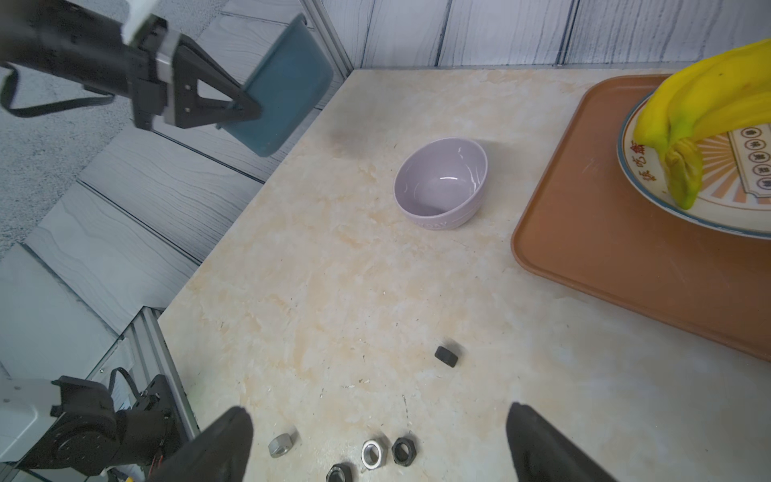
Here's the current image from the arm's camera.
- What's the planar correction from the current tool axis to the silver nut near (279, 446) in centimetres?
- You'd go 11.8 cm to the left and 23.2 cm down.
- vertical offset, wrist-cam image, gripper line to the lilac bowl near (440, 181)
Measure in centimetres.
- Target offset 0.9 cm up.
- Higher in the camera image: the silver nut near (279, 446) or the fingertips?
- The fingertips are higher in the camera image.
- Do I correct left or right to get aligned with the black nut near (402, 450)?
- Right for the black nut near (402, 450).
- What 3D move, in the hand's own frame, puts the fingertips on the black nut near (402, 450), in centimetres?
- Using the gripper's own axes, the move from the fingertips to the black nut near (402, 450) is 2.1 cm to the right, 19.3 cm down and 9.8 cm forward.
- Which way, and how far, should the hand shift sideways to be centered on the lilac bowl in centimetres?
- 7.8 cm to the right, roughly.
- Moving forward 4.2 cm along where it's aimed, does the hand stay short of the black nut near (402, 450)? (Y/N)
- Y
